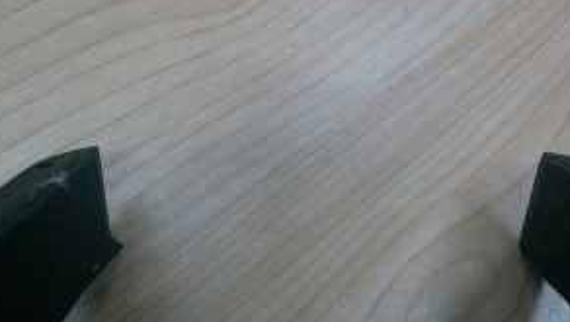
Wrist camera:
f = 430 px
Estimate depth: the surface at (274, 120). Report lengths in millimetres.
110 millimetres.
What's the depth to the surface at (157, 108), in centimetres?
11.0 centimetres.
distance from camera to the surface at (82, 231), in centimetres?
7.6 centimetres.
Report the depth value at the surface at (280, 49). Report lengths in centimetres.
11.8 centimetres.
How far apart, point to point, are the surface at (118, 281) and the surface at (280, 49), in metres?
0.072 metres.
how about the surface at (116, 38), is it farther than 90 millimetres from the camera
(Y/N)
Y.
